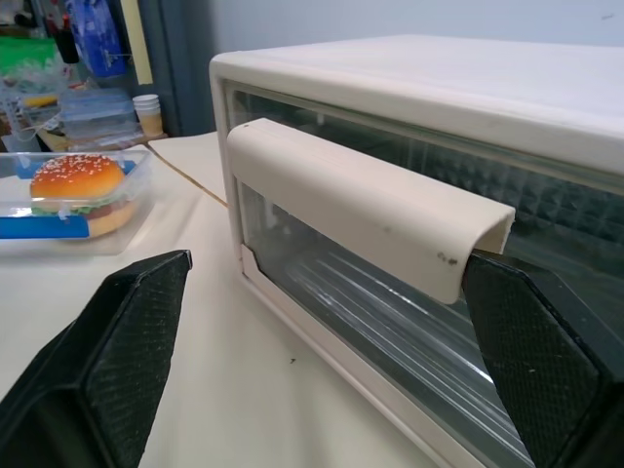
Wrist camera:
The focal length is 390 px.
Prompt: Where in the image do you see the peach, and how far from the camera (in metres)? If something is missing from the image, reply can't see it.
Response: can't see it

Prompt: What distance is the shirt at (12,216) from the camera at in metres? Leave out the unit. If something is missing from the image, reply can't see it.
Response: can't see it

Prompt: Find a handle. Give the pixel, then the depth in metres. If something is missing from the image, reply can't see it.
Response: (361,205), 0.126 metres

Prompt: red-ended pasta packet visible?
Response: no

